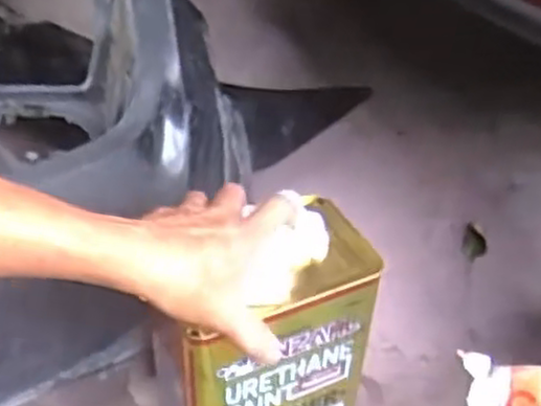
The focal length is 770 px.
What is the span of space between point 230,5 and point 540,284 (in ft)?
2.273

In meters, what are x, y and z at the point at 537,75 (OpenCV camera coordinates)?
(0.355, -0.167, 1.100)

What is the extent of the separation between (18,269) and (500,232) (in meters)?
0.660

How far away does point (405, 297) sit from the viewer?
0.873 meters

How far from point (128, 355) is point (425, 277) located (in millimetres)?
357

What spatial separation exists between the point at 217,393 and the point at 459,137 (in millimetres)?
609

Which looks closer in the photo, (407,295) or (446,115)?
(407,295)

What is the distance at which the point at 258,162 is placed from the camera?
99.3 cm

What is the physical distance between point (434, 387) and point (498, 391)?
0.227 metres

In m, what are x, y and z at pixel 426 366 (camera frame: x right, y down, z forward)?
(0.161, 0.172, 0.808)

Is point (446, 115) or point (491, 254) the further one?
point (446, 115)

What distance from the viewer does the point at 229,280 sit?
0.515 meters

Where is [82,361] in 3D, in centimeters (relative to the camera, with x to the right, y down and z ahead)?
(-18.1, 15.2, 71.4)

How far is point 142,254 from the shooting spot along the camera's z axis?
1.531 feet

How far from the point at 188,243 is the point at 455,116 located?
2.267ft

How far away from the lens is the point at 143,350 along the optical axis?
752 millimetres

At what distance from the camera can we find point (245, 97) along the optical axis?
0.963 m

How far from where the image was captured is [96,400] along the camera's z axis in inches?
30.80

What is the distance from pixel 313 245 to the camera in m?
0.607

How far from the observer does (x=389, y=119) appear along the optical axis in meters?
1.105
